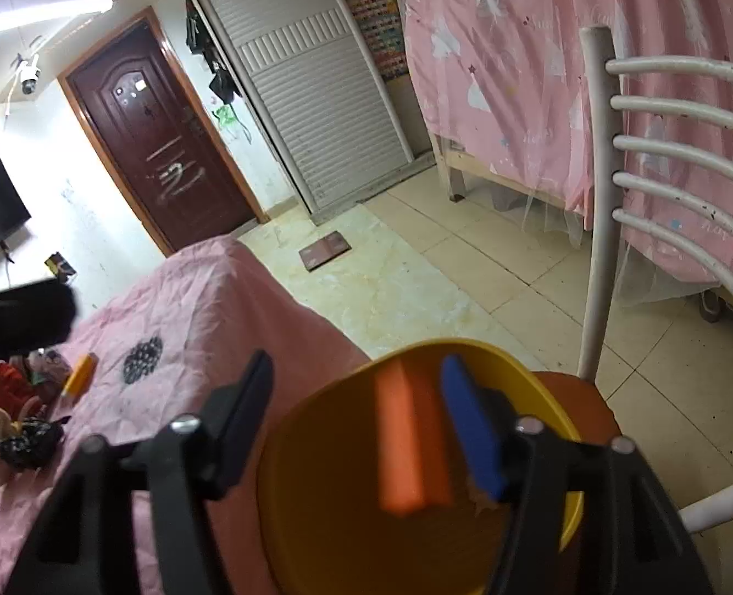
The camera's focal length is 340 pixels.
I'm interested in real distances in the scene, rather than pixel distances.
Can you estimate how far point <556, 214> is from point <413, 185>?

around 1163 mm

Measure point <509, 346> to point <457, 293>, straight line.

around 321 mm

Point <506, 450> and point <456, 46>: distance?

around 1380 mm

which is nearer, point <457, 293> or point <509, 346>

point <509, 346>

